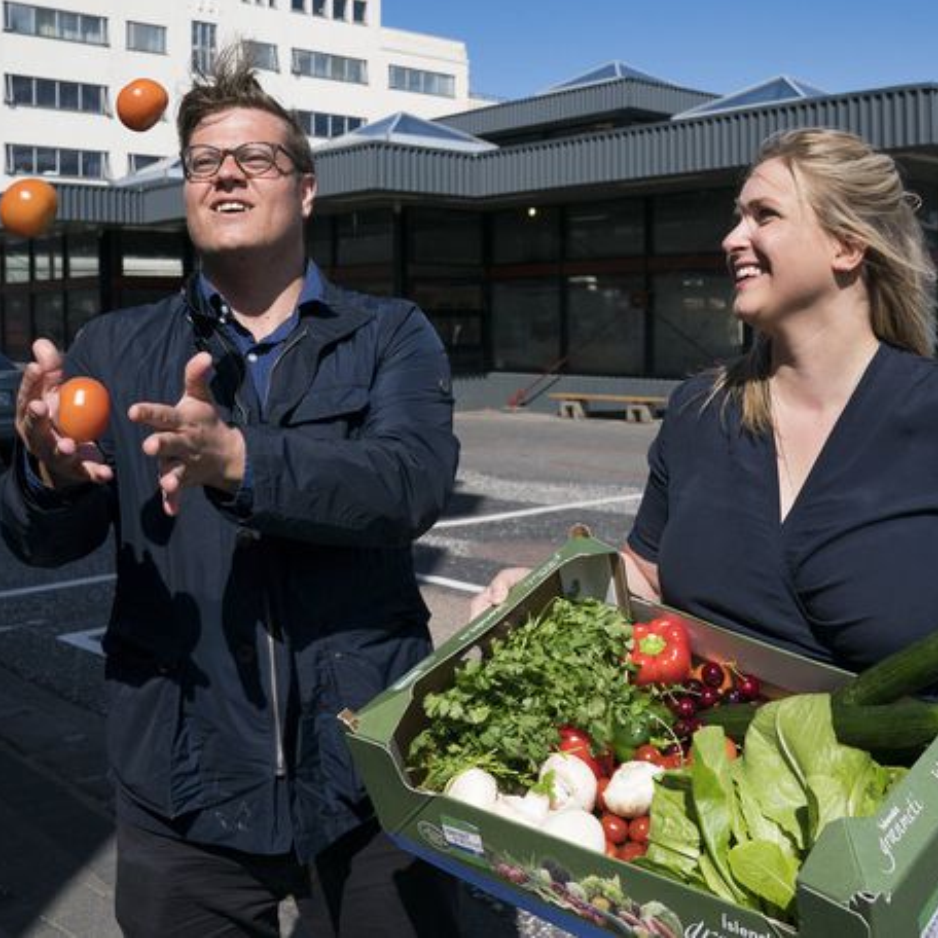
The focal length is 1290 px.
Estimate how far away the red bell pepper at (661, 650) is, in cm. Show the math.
Opposite edges: (662, 615), (661, 686)
Real size ≈ 12.6 cm
Size in the image = sqrt((662 - 661)^2 + (686 - 615)^2) = 71 px
Depth = focal length * real size / size in the image = 1290 * 12.6 / 71 = 228.9 cm
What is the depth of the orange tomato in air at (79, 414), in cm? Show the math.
Opposite edges: (82, 376), (82, 443)
Real size ≈ 10.8 cm
Size in the image = 443 - 376 = 67 px
Depth = focal length * real size / size in the image = 1290 * 10.8 / 67 = 207.9 cm
